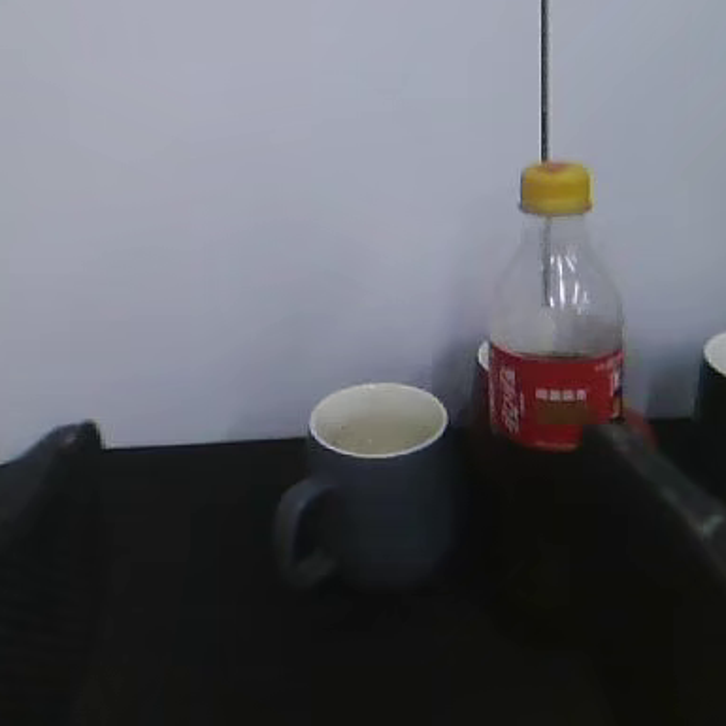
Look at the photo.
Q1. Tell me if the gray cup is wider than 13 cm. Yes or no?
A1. No

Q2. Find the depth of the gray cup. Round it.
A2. Its depth is about 47 cm.

